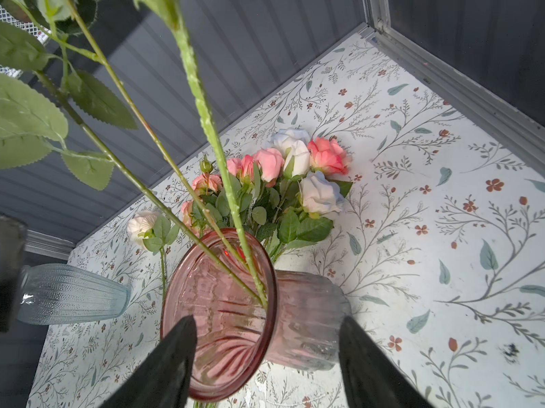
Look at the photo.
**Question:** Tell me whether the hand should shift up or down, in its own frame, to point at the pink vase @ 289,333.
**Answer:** The gripper should go down.

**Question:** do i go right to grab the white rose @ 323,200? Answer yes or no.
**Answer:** yes

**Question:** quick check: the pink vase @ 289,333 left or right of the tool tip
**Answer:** From what I can see, right.

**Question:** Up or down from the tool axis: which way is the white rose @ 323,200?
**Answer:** It's down in the gripper's frame.

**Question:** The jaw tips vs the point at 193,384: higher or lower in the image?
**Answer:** In the image, the jaw tips appear higher than the point at 193,384.

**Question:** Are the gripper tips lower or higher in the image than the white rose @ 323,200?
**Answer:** The gripper tips are lower in the image.

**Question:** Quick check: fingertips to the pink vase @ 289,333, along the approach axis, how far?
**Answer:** Approx. 6.1 centimeters.

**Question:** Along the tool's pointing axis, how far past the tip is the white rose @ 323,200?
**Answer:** Close to 22.8 centimeters.

